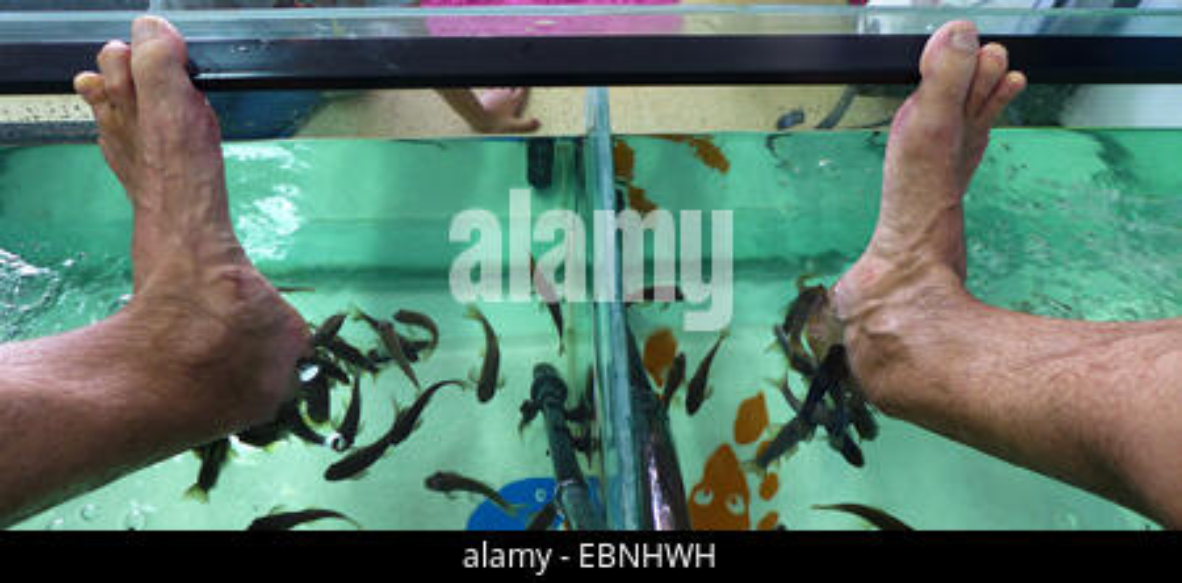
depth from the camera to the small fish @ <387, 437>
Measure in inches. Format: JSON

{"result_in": 21}

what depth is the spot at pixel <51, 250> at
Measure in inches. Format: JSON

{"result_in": 23}

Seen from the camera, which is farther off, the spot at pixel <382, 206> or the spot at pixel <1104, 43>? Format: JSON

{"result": "spot at pixel <382, 206>"}

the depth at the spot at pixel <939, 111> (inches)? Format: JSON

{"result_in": 17}

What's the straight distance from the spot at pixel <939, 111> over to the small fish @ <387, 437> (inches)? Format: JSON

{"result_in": 15}

